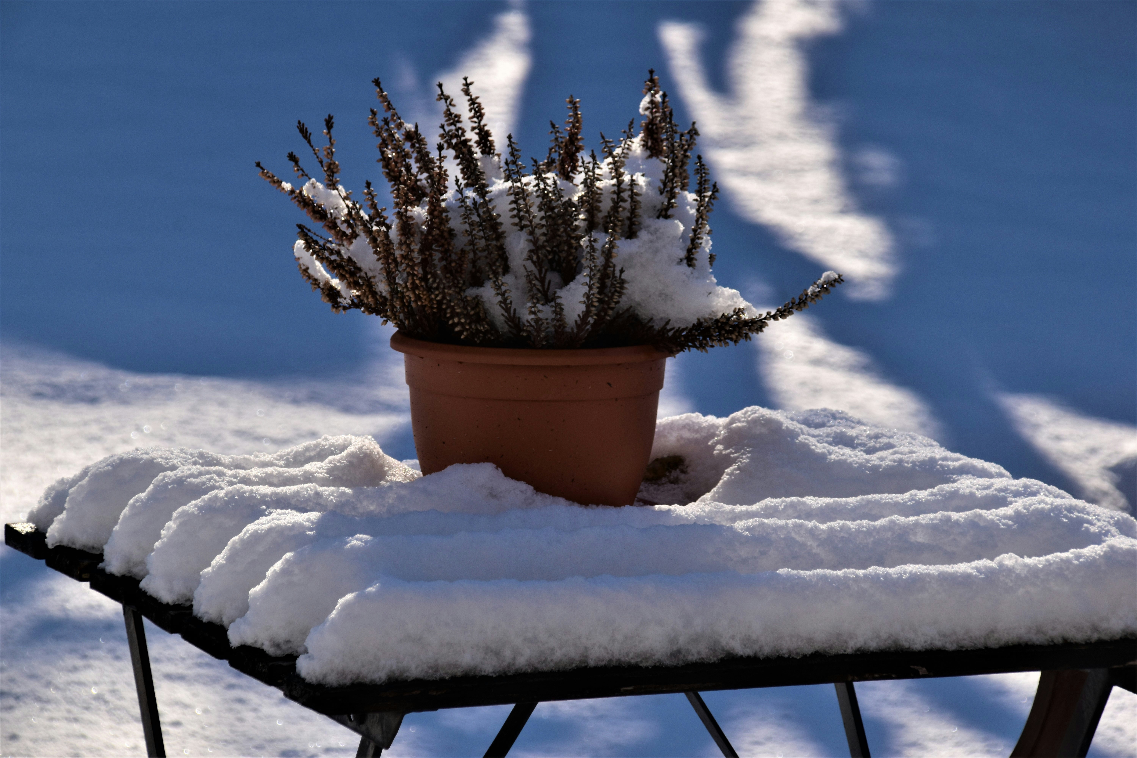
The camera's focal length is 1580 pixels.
Question: Report the depth value at the terracotta flower pot. I need it in centimetres.
Answer: About 84.2 cm.

Question: Of the pot rim and the point at (598, 620), which sits deeper in the scene?
Answer: Farther: the pot rim

Question: Quick one: depth of the point at (462, 324) (centimetres)?
Answer: Close to 83.8 cm.

